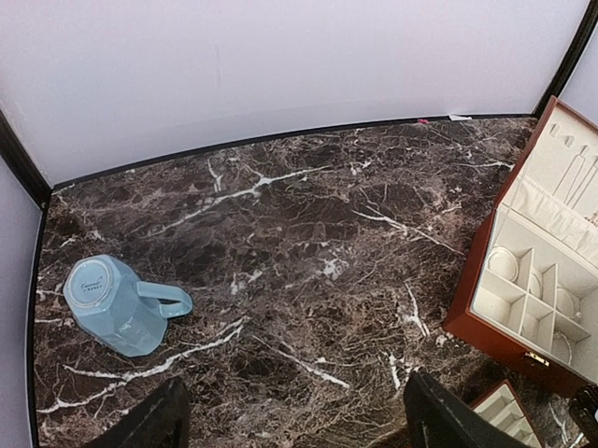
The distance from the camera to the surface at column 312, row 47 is 422mm.
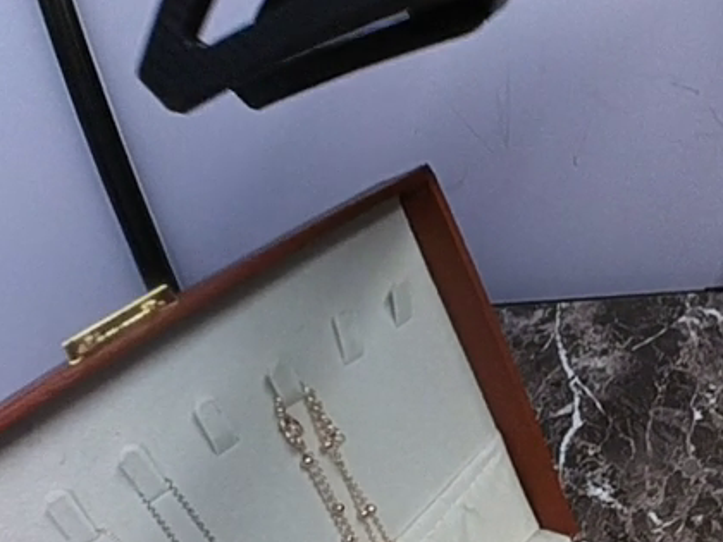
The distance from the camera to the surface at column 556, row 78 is 499mm.
